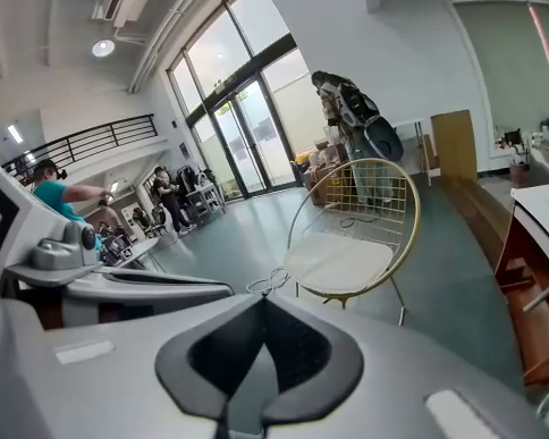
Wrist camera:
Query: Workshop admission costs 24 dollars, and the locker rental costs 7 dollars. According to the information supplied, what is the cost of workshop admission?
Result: Workshop admission costs 24 dollars.
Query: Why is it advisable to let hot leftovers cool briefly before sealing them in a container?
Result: Allowing steam to escape reduces condensation inside the container and helps the food cool more quickly.
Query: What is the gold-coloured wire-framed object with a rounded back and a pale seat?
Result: A chair
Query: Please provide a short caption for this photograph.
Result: Bright indoor space with tall windows
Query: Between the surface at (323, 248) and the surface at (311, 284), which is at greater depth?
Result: The surface at (323, 248), I'd say.
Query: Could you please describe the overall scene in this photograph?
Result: The photograph shows a spacious, high-ceilinged room with white walls, a greenish-grey floor and tall glass doors and windows. A round-backed wire chair stands in the foreground, while people and various pieces of equipment are visible towards the left. A black railing runs along an upper level, and dark gripper jaws appear at the bottom of the view.
